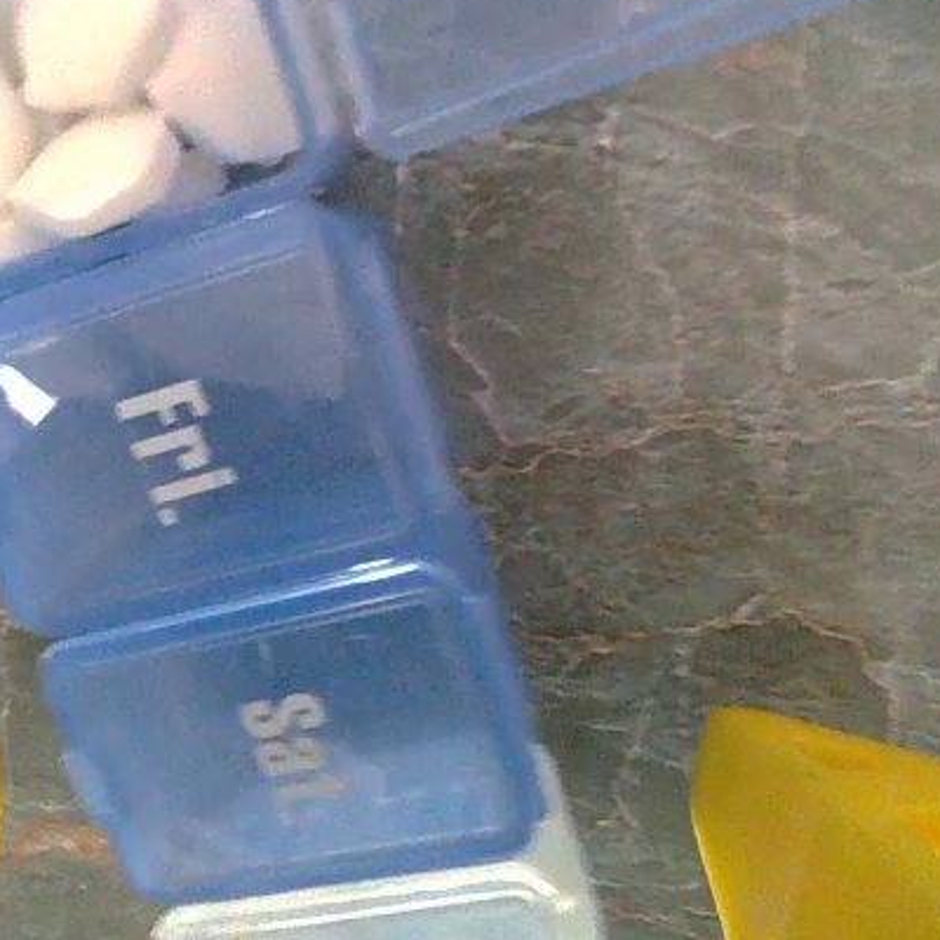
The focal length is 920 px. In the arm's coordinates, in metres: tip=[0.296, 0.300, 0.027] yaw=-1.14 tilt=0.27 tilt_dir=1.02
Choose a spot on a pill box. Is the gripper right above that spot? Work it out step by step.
Pill box: pixel (330, 732)
Going straight down, the gripper lands at: (346, 753)
Gap right in the picture: about 0.001 m
Gap up in the picture: about 0.012 m
Picture right, in the arm's axes = (cos(yaw), sin(yaw)) = (cos(-1.14), sin(-1.14)) = (0.418, -0.909)
Picture up, in the arm's axes = (-sin(yaw), cos(yaw)) = (0.909, 0.418)
Move = gap right * picture right + gap up * picture up = 0.001 * (0.418, -0.909) + 0.012 * (0.909, 0.418) = (0.011, 0.004) m
New position = tip + move = (0.296, 0.300) + (0.011, 0.004) = (0.307, 0.304) m
Length of the move = sqrt(0.011^2 + 0.004^2) = 0.012 m
Lined up (within 0.02 m)? 0.012 < 0.02, so yes
